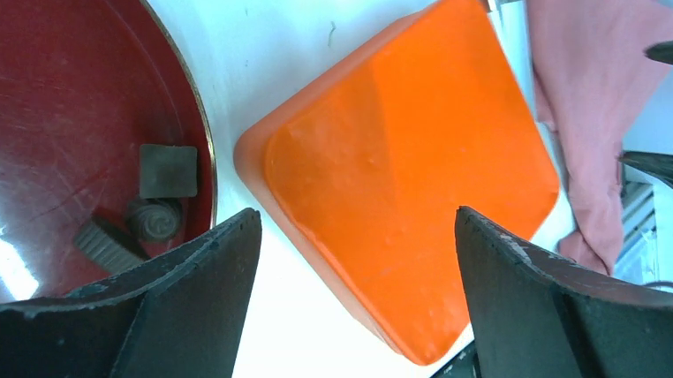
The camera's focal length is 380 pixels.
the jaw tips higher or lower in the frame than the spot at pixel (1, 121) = lower
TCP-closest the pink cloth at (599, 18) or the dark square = dark square
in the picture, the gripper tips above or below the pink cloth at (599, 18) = below
